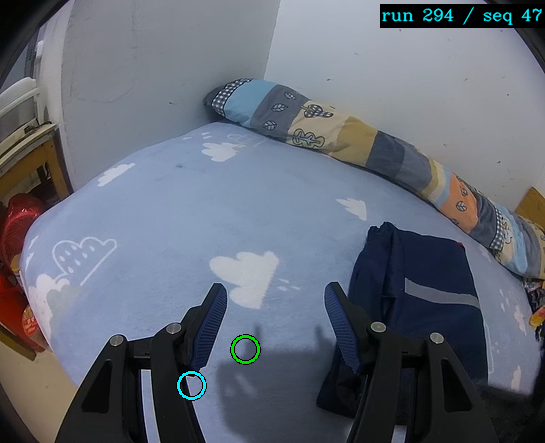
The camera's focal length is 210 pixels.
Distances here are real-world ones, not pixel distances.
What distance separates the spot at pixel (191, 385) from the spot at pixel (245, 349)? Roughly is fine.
0.06m
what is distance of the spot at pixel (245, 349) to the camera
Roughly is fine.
0.17m
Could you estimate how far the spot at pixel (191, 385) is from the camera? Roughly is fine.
0.13m
